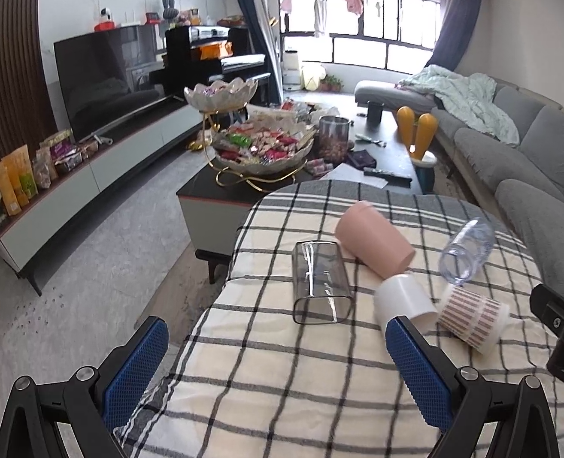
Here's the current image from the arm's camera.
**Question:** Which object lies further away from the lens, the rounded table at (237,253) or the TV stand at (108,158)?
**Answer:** the TV stand

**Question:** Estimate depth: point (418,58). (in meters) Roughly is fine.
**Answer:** ~3.41 meters

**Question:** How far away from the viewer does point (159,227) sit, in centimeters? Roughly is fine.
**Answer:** ~124 centimeters

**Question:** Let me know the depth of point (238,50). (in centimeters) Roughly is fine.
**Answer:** ~281 centimeters

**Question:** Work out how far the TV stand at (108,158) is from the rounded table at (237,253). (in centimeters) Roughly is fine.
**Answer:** ~132 centimeters

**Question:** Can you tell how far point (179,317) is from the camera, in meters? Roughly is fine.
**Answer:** ~0.84 meters

